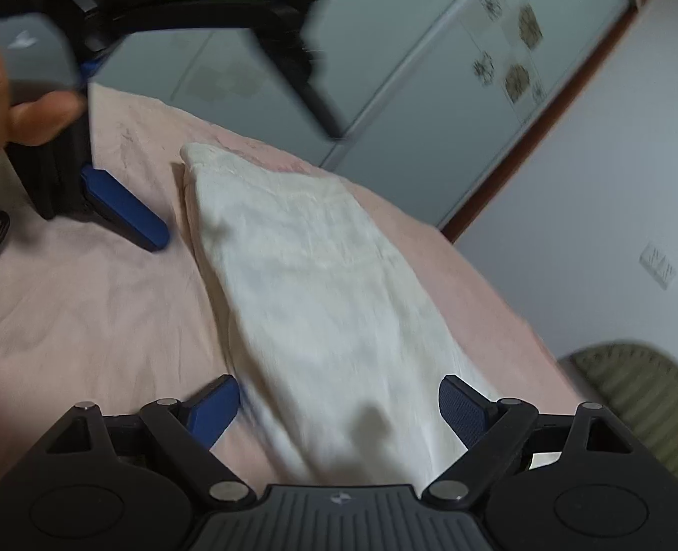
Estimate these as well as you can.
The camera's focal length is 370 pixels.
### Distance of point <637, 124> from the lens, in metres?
1.204 m.

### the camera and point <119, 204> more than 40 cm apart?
Nope.

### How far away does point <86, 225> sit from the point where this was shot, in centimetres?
15.8 cm.

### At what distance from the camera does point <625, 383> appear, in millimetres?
1103 mm.

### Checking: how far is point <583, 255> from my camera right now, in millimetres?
1338 mm.

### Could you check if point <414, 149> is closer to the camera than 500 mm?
Nope.

